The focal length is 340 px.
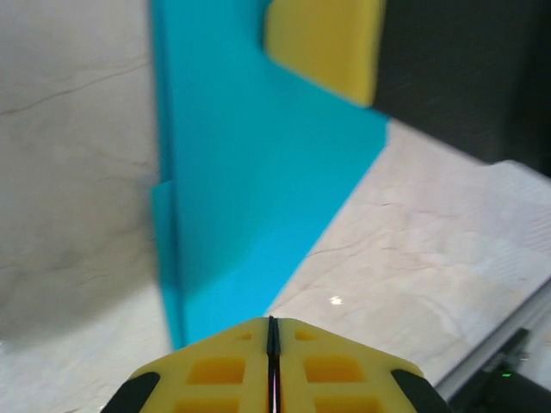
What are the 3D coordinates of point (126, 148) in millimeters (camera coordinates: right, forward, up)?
(-38, 88, 15)

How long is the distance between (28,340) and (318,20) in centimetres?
11.0

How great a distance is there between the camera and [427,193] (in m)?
0.189

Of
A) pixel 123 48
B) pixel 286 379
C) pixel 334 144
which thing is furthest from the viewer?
pixel 334 144

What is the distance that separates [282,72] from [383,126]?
6.0 cm

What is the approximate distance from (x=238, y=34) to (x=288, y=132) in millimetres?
35

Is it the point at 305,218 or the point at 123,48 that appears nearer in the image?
the point at 123,48

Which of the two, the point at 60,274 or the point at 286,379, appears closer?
the point at 286,379

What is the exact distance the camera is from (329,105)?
0.411ft

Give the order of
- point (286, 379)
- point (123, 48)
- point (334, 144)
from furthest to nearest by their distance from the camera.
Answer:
1. point (334, 144)
2. point (123, 48)
3. point (286, 379)

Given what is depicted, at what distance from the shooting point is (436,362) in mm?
280

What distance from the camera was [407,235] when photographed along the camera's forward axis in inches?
7.42

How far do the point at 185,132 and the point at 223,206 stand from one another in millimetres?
27

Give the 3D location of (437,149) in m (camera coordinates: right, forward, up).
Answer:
(0.091, 0.182, 0.032)

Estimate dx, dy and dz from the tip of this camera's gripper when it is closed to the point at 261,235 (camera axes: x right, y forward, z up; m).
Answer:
(-0.004, 0.030, 0.025)

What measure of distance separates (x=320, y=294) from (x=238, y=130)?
3.48 inches

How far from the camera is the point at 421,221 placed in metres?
0.194

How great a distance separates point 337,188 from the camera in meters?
0.142

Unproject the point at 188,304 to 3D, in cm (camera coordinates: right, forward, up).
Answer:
(-2.7, 11.3, -3.2)

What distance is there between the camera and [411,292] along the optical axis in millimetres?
212

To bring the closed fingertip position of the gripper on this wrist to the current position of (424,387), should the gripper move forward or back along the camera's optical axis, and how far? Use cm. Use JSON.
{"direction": "back", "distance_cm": 3.5}

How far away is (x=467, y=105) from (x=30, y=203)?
0.102m

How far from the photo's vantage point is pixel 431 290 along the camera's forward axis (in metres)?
0.231

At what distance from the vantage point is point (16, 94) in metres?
0.071

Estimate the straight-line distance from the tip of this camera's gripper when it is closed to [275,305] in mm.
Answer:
47

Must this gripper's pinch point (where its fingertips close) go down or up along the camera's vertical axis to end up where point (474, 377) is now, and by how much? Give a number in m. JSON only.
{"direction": "down", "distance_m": 0.146}

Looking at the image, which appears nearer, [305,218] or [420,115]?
[420,115]
